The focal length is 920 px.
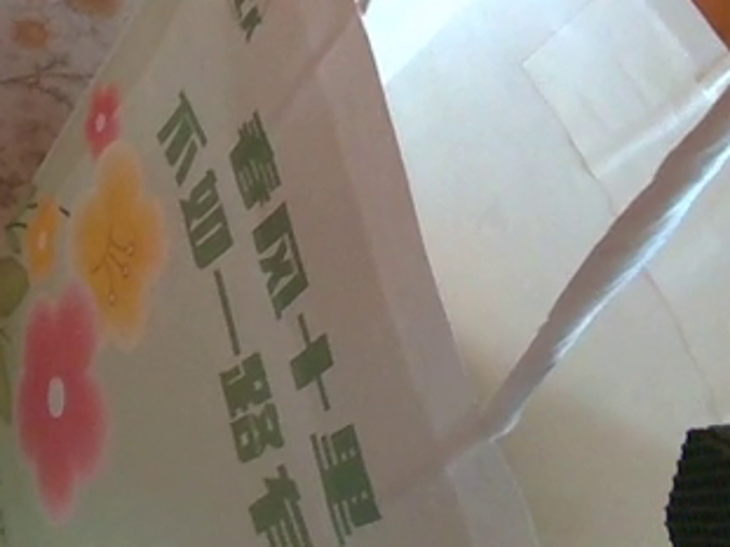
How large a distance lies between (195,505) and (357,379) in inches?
2.72

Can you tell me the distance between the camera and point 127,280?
0.24 metres

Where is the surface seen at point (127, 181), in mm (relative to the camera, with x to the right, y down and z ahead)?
(-64, -24, 241)

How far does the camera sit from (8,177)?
405 mm

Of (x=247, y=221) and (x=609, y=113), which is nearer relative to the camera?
(x=247, y=221)

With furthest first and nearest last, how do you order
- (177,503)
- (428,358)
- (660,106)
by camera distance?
1. (660,106)
2. (177,503)
3. (428,358)

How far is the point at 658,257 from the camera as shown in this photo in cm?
25.3

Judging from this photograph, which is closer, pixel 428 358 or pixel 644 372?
pixel 428 358

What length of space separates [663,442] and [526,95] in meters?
0.10

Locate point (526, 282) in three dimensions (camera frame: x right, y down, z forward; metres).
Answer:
(0.047, 0.002, 0.282)

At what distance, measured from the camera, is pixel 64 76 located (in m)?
0.45

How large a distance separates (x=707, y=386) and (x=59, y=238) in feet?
0.61

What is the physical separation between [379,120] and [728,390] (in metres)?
0.13

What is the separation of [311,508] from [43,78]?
13.25 inches

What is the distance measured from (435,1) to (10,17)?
0.938ft

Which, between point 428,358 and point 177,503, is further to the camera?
point 177,503

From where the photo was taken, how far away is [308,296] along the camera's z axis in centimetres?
17.6

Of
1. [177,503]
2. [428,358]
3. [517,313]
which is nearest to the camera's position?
[428,358]

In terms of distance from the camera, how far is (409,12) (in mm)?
251

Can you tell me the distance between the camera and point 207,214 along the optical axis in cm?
20.7

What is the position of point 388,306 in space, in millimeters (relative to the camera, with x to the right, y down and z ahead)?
(4, 5, 156)

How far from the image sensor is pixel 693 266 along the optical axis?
0.25 m

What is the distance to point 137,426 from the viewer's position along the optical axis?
0.768ft
